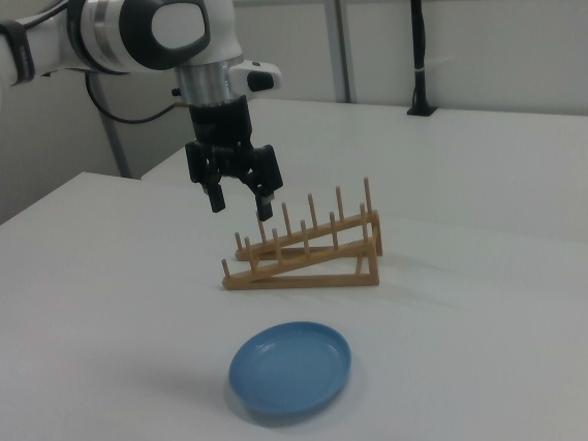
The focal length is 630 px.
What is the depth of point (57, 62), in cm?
71.6
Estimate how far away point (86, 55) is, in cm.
71.6
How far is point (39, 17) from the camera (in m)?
0.702
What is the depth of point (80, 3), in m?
0.702
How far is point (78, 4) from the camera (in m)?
0.704
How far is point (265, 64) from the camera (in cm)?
80.2
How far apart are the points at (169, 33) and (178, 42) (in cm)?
1.3
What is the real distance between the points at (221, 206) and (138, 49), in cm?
29.1
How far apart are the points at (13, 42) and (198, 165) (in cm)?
28.6
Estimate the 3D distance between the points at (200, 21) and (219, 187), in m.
0.260
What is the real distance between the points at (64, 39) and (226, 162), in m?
0.237
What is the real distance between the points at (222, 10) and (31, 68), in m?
0.224
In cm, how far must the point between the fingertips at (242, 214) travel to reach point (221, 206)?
4.4
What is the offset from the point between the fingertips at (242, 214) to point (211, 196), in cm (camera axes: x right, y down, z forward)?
-4.5, -2.5, 0.6
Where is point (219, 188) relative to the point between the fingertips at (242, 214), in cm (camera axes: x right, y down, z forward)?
-3.5, -3.8, 1.6
